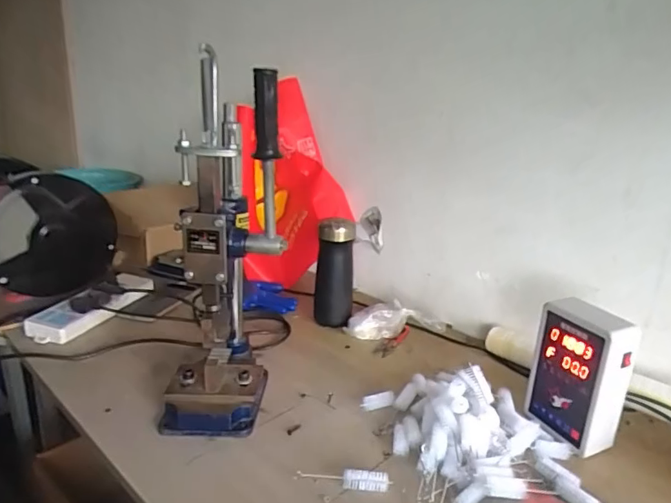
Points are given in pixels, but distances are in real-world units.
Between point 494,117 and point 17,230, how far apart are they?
2.844 feet

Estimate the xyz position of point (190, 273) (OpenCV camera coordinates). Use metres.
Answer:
(-0.180, 0.027, 0.622)

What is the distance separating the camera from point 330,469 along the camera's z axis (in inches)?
22.40

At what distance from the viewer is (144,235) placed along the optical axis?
3.914 feet

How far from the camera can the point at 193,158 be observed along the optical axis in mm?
576

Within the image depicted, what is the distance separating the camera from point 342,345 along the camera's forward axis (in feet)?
2.89

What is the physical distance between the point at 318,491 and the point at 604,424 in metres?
0.38

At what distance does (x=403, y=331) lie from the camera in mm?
931

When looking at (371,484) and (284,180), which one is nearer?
(371,484)

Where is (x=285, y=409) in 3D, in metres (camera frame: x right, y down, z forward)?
(-0.069, 0.223, 0.687)

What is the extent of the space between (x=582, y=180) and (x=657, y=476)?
0.43 metres

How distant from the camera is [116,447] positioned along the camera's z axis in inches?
24.20

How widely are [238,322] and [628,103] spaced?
68.2cm

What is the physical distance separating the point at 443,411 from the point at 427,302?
1.372 ft

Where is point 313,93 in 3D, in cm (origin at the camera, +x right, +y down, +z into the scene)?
(-4.1, -30.4, 93.2)

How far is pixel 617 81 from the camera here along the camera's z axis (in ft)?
2.15

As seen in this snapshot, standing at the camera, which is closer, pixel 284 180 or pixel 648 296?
pixel 648 296

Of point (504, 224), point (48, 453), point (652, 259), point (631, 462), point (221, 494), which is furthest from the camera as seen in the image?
point (48, 453)

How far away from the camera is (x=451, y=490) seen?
542 mm

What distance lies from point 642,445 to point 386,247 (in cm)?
59.7

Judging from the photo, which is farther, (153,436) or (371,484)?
(153,436)

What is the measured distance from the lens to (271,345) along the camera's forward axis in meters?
0.87

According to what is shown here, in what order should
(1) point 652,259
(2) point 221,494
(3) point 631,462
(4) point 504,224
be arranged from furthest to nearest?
(4) point 504,224
(1) point 652,259
(3) point 631,462
(2) point 221,494
